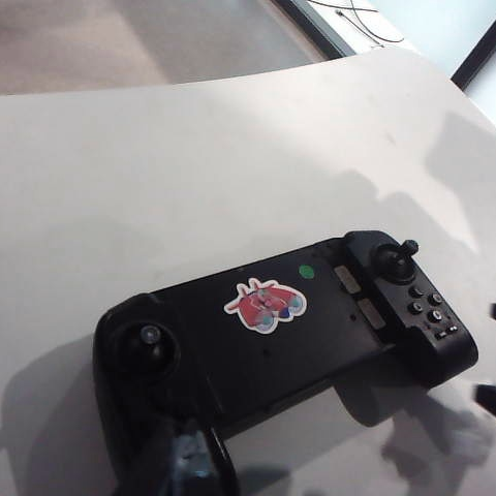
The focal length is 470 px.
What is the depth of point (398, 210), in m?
0.397
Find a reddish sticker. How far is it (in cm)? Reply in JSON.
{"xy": [268, 304], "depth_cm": 27.0}
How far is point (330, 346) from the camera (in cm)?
26.7
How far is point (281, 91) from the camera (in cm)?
44.6
